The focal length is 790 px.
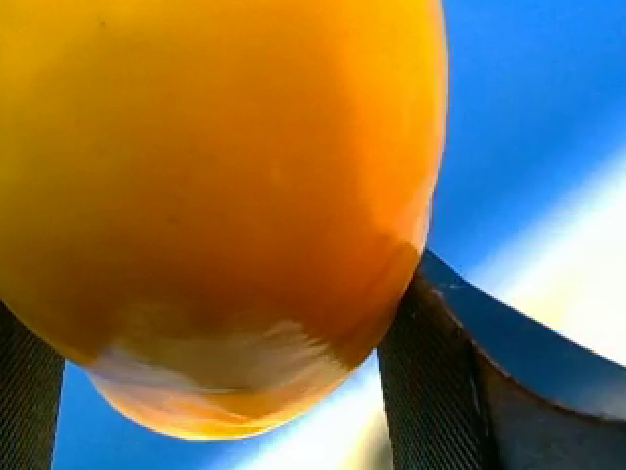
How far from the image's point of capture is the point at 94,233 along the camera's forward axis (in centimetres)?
7.7

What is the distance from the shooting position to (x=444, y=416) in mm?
96

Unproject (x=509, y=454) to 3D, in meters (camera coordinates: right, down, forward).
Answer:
(0.017, 0.019, 0.075)

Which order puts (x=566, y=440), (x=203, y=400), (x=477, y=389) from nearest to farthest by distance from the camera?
1. (x=566, y=440)
2. (x=477, y=389)
3. (x=203, y=400)

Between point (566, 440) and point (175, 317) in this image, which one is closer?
point (566, 440)

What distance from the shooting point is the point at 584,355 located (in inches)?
3.60

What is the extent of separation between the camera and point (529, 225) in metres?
0.198

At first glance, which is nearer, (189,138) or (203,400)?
(189,138)

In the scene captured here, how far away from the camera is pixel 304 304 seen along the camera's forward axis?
8.9 centimetres

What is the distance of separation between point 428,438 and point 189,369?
0.032m

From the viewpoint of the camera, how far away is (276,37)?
0.070 m

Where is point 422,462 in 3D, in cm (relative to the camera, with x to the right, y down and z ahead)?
(1.4, 2.9, 10.8)

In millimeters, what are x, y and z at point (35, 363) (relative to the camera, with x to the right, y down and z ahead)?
(-38, 17, 108)

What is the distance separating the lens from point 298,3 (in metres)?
0.069

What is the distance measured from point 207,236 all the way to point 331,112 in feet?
0.056

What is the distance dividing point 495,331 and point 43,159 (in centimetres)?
5.5

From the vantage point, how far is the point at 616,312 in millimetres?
575

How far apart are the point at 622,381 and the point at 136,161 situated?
0.166ft

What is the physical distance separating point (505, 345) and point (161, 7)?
2.08 inches

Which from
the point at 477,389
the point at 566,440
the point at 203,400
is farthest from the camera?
the point at 203,400

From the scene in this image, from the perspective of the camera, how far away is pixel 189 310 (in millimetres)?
84

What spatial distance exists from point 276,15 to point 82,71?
1.8cm
